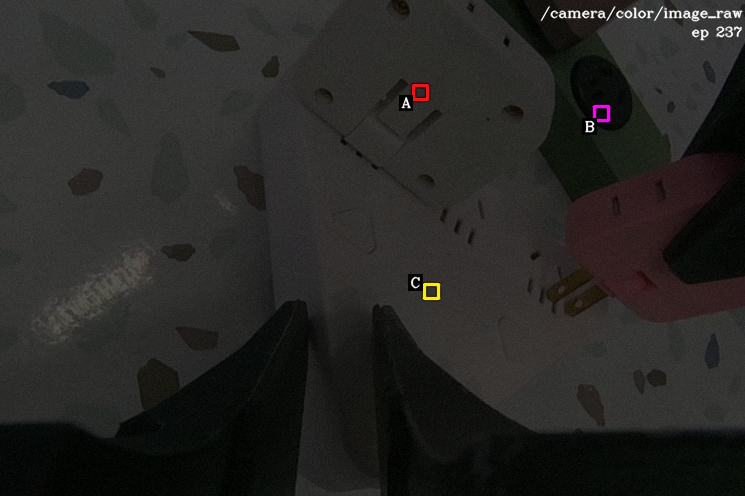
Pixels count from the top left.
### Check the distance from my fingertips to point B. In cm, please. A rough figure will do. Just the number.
16

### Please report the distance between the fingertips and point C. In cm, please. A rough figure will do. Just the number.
3

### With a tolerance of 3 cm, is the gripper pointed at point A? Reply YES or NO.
NO

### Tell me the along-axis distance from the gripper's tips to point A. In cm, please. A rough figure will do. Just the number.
4

